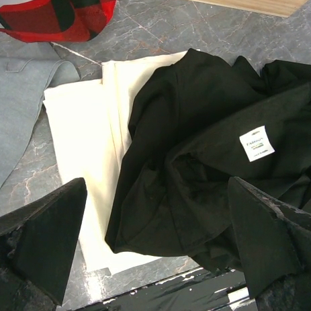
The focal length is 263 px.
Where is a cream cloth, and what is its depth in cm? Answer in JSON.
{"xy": [85, 150], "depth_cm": 31.5}
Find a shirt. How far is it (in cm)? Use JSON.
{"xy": [223, 163], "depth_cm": 28.7}
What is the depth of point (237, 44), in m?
0.375
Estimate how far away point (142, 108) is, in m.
0.306
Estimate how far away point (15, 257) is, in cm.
7.5
